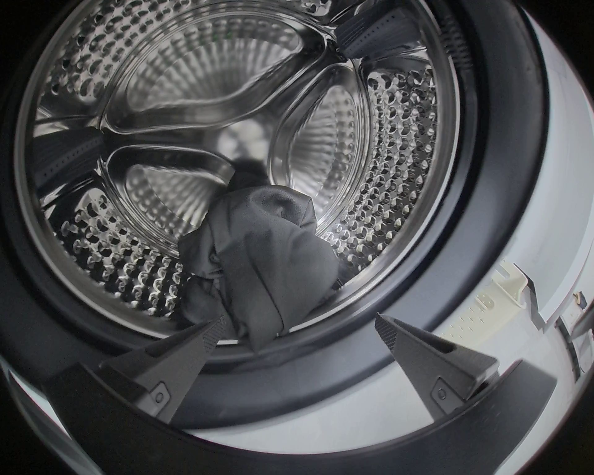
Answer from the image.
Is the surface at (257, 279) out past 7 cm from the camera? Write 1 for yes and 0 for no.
1

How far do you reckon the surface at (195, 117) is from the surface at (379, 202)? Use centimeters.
Best guess: 33.9 cm.

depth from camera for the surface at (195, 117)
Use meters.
I'd estimate 0.172 m.

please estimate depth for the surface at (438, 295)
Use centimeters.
Looks like 11.0 cm.

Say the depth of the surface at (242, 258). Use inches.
Depth: 5.5 in.

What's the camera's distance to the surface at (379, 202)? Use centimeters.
The surface at (379, 202) sits about 28.5 cm away.

